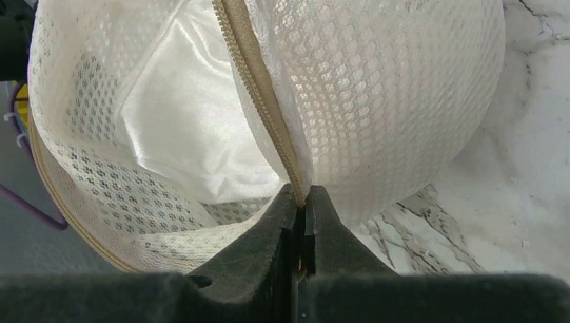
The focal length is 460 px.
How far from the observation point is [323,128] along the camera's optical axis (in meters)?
0.12

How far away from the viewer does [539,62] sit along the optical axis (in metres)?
0.17

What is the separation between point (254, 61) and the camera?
10.4cm

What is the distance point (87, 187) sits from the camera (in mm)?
181

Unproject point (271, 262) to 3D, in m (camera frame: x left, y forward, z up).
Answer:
(0.002, 0.085, -0.018)

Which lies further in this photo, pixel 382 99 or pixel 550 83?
pixel 550 83

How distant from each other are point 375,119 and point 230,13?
0.05m

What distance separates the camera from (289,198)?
12.7 cm

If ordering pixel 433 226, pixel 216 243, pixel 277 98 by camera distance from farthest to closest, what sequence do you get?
pixel 433 226
pixel 216 243
pixel 277 98

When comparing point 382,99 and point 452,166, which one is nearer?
point 382,99

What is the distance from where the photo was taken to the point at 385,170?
0.14 m

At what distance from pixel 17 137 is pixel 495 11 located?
20.79 inches

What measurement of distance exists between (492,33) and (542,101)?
0.139 feet

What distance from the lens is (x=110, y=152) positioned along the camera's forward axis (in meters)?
0.19

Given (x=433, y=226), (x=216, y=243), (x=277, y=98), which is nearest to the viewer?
(x=277, y=98)

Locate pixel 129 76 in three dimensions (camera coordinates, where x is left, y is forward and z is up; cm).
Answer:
(6.5, 19.7, 3.6)

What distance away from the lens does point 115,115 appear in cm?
19.5

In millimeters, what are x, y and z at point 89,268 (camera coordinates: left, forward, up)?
(201, 494, -110)

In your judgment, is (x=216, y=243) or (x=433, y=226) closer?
(x=216, y=243)

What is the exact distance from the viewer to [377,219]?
0.789ft

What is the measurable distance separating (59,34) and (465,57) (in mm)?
151

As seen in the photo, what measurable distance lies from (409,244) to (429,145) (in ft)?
0.31

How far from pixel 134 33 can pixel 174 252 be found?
0.304 ft
